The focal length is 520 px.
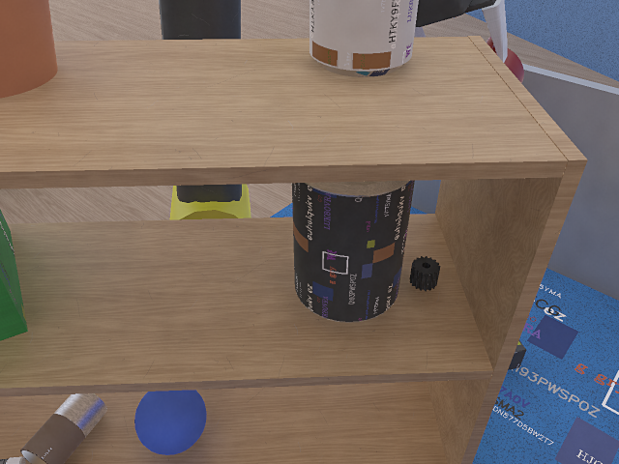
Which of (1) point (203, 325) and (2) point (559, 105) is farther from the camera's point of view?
(2) point (559, 105)

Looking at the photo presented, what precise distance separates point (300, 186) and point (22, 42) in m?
0.160

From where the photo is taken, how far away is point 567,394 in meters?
0.658

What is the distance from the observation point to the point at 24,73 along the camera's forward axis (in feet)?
0.909

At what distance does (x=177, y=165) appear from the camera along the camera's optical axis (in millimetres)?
224

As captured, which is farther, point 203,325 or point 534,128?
point 203,325

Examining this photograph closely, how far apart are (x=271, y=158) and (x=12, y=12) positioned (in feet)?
0.493

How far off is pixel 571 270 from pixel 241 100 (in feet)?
2.355

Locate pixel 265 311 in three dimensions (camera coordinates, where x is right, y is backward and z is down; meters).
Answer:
(-0.030, -0.359, 0.055)

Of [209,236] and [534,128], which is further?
[209,236]

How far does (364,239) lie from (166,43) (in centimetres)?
18.1

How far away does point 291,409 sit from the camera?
46.8cm

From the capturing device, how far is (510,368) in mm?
686

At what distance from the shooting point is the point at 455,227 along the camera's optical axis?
0.391m

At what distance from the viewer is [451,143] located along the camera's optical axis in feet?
0.783

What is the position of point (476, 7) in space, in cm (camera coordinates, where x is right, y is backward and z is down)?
(17.8, -55.7, -24.0)

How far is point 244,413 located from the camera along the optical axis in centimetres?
46.5
